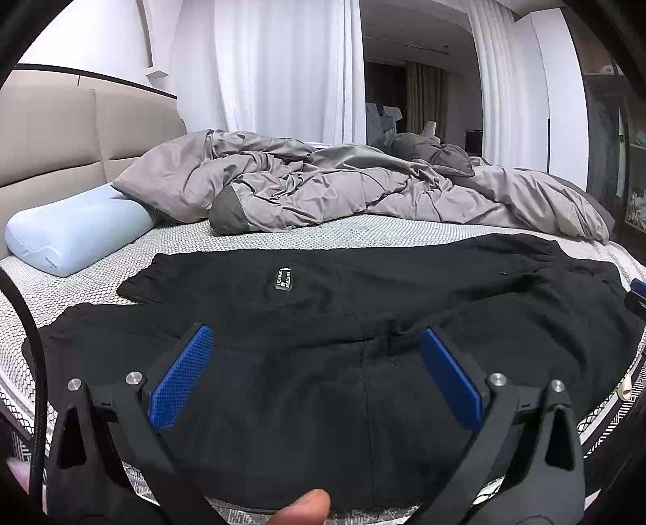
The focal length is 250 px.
Which lies at a shorter distance from the camera: the small label at [285, 280] or the spot at [166, 120]? (Use 'N/A' if it's out of view.)
The small label at [285, 280].
Find the distance between the spot at [420, 416] and the camera. Measure in centimeters.
14.4 cm.
How far off is the spot at [294, 114] from whoever took this picture, in centimeters?
167.4 cm.
Give a pixel on a crumpled grey duvet, and its distance along the optical axis in centimeters. (Use 'N/A' if it's out of view.)
[343, 190], 71.6 cm
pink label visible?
Nope.
